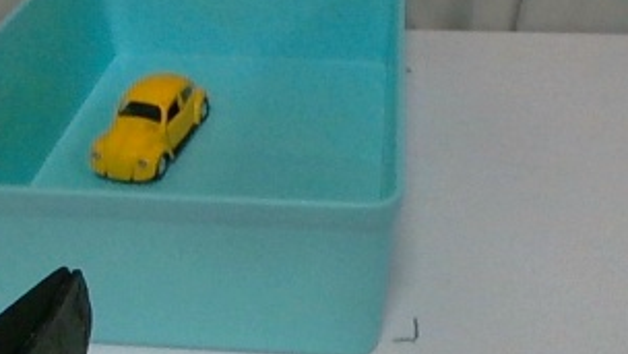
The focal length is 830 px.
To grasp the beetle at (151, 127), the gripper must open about 4.5 centimeters.
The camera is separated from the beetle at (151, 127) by 51.2 centimeters.
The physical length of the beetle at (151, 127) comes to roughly 8.4 centimeters.
